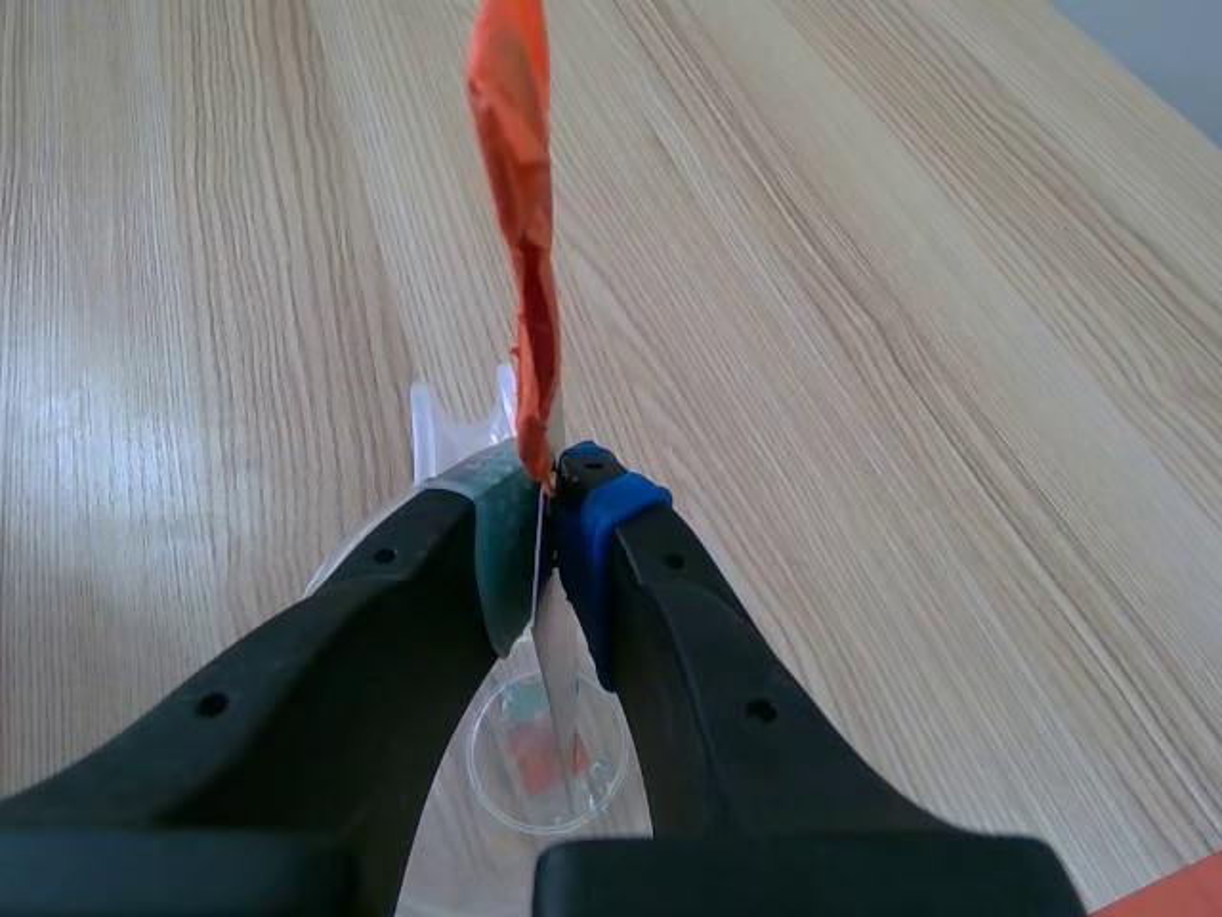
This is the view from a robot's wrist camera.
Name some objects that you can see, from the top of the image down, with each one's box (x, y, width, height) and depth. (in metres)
1. orange object: [466, 0, 93, 485], 0.076 m
2. clear plastic container: [306, 365, 343, 550], 0.217 m

